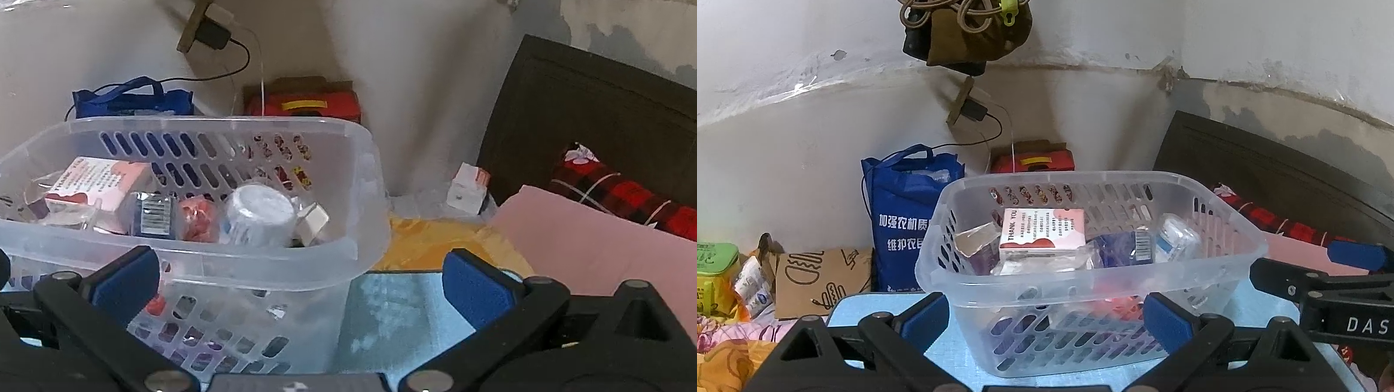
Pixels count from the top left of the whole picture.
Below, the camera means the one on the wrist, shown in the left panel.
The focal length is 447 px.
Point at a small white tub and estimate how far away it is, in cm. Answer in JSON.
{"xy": [257, 216], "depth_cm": 24.6}
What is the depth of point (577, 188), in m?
0.740
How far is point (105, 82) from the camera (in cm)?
88.4
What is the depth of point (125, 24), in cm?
85.5
